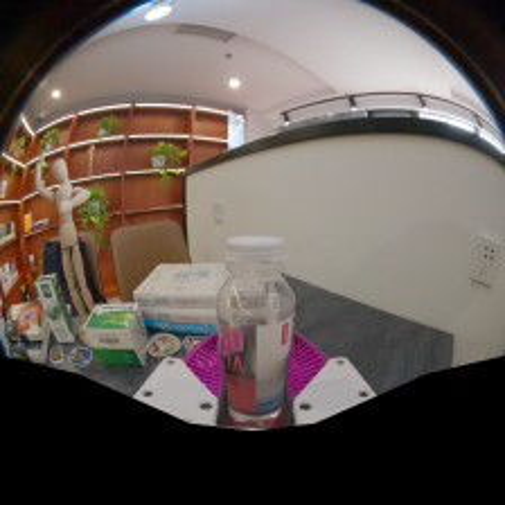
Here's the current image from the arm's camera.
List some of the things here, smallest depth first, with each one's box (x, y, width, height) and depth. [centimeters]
1. green and white box: [86, 302, 63, 63], 19.7 cm
2. round sticker: [147, 334, 33, 22], 27.7 cm
3. white book: [140, 307, 76, 18], 29.8 cm
4. blue book: [144, 318, 72, 18], 30.4 cm
5. green and white box: [133, 264, 97, 45], 32.9 cm
6. brown chair: [79, 232, 27, 66], 69.3 cm
7. brown chair: [110, 221, 82, 81], 81.2 cm
8. green potted plant: [77, 185, 33, 65], 155.8 cm
9. green potted plant: [151, 142, 36, 43], 184.3 cm

